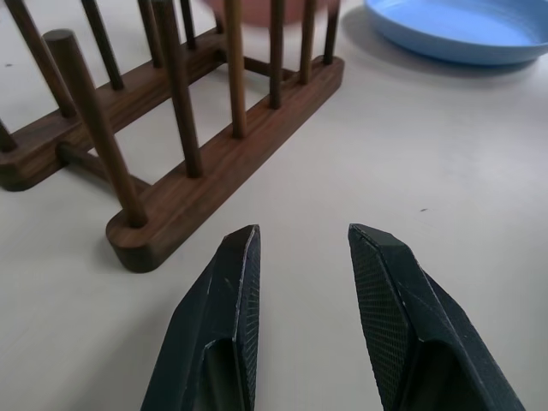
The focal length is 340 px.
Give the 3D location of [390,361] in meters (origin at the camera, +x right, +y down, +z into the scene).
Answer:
(0.024, 0.031, 0.068)

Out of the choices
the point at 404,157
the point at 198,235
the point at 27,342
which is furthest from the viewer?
the point at 404,157

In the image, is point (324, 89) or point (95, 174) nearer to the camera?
point (95, 174)

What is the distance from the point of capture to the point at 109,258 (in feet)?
0.535

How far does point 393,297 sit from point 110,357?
0.116 meters

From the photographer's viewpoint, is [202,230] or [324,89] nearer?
[202,230]

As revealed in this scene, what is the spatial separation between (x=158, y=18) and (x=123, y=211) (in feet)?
0.270

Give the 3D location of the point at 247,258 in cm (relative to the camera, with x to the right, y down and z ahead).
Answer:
(-0.6, 1.2, 7.7)

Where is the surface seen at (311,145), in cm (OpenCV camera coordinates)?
(2.5, -4.2, 22.8)

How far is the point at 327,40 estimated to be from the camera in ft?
0.808

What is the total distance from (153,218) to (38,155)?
0.095m

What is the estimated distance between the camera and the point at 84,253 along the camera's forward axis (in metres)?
0.165

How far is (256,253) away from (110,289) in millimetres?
96

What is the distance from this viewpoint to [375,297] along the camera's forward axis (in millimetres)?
77

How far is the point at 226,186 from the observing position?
190 mm

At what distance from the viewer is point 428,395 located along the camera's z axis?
0.061 meters

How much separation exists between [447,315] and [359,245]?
33 mm

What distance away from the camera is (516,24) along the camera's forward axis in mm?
358

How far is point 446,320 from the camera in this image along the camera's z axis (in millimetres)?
61

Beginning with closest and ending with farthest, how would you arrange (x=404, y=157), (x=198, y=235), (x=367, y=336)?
(x=367, y=336) < (x=198, y=235) < (x=404, y=157)

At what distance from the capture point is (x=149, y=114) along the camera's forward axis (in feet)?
0.820

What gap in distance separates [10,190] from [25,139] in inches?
1.25

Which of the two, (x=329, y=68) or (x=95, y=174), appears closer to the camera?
(x=95, y=174)
